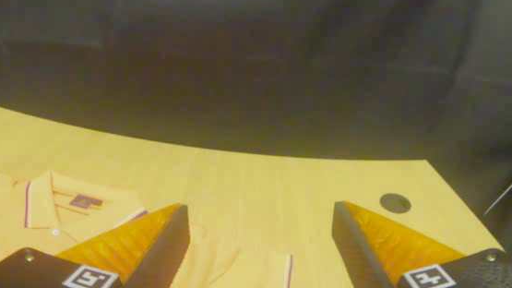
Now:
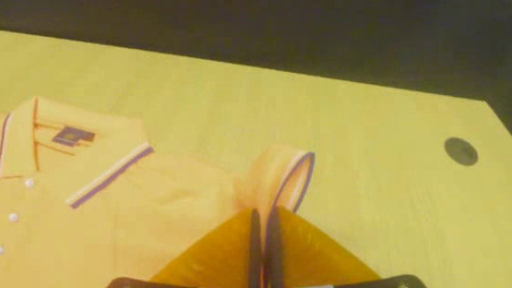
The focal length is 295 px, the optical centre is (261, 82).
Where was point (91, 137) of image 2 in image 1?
[100, 202]
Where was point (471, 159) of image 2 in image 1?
[405, 208]
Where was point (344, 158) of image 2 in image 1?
[293, 216]
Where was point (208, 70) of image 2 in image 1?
[185, 153]
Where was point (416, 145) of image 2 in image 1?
[355, 202]
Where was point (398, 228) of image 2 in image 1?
[337, 263]
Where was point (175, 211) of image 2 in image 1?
hidden
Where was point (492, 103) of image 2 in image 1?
[431, 160]
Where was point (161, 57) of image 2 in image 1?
[147, 142]
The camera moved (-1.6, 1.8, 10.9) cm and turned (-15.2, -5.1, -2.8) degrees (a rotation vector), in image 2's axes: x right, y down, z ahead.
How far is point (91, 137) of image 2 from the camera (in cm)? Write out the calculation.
Match in image 1: (100, 202)
Lens distortion: too large to triangulate
Estimated depth ≈ 25.7 cm
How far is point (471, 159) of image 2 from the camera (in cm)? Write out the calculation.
Match in image 1: (405, 208)
Lens distortion: too large to triangulate
Estimated depth ≈ 29.1 cm
